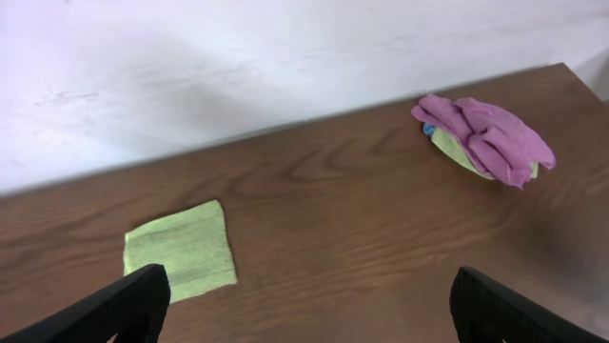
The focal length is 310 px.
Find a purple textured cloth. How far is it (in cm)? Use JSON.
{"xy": [504, 146], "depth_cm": 57.4}
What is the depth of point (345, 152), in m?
0.65
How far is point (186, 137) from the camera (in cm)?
61.4
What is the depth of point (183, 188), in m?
0.57
